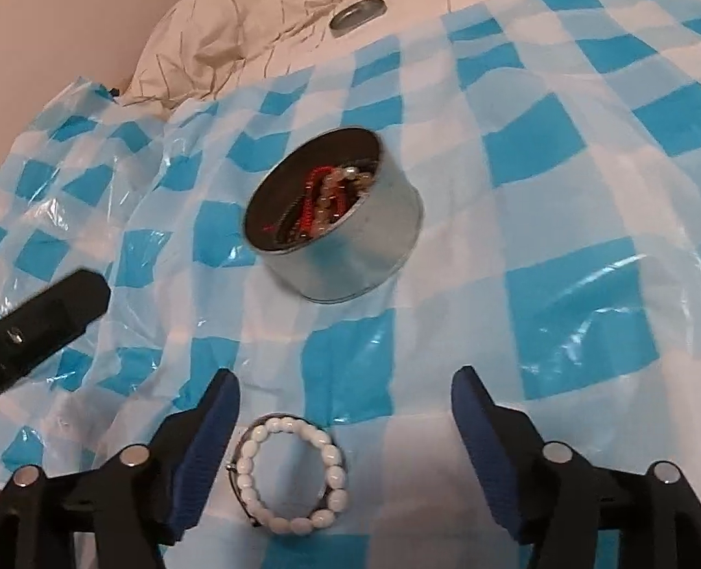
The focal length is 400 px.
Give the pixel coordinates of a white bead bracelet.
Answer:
(289,475)

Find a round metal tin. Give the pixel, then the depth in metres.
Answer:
(377, 258), 0.200 metres

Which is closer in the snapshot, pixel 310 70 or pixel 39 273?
pixel 39 273

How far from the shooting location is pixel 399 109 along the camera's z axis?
299 mm

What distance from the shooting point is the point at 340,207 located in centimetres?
22.7

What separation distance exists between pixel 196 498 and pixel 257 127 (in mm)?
371

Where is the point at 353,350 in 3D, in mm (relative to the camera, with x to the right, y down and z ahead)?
(2, 32, 190)

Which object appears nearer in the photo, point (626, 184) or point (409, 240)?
point (626, 184)

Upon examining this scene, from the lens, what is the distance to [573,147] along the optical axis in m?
0.17

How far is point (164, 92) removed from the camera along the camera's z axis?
2.010 ft

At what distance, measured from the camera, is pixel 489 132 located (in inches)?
8.57

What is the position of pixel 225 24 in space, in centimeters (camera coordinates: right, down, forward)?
(-25.0, -52.1, 64.7)

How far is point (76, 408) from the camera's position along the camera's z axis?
25.6cm

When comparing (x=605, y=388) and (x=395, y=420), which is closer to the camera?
(x=605, y=388)

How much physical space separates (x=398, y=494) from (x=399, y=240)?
0.401 ft

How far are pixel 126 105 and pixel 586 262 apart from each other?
2.131 ft

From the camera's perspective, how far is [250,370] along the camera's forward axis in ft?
0.73

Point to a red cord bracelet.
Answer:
(308, 206)

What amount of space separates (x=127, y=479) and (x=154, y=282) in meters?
0.26

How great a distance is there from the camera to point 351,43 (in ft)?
1.52
